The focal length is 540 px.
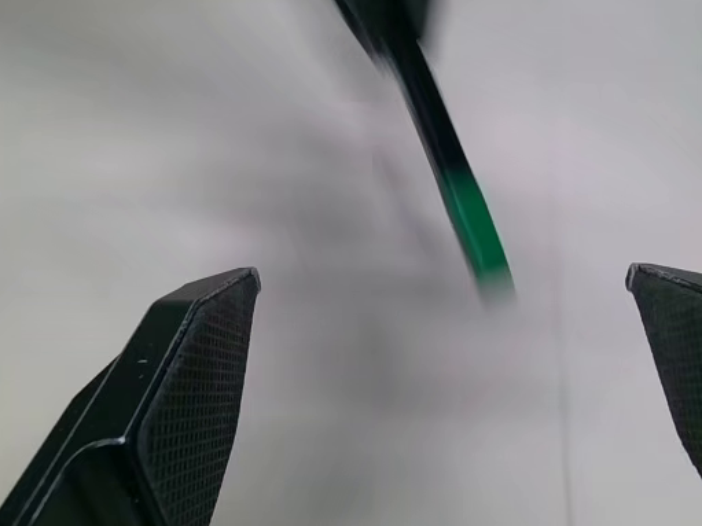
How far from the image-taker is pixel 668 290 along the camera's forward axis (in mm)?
88

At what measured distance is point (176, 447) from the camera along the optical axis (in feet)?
0.218

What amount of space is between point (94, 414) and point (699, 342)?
0.082 meters

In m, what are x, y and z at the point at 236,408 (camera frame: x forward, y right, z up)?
(0.091, -0.019, -0.024)

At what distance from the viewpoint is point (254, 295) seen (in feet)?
0.335

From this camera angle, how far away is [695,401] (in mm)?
81

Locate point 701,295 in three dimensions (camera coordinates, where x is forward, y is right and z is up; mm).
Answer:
(78, 52, -5)

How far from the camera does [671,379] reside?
3.46 inches

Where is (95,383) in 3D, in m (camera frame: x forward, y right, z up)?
(0.065, -0.030, -0.014)

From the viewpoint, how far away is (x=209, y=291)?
0.080 metres

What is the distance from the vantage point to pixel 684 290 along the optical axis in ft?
0.272

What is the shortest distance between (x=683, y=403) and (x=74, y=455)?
0.281 ft

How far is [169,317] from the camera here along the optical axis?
0.073m

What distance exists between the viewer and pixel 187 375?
2.74 inches
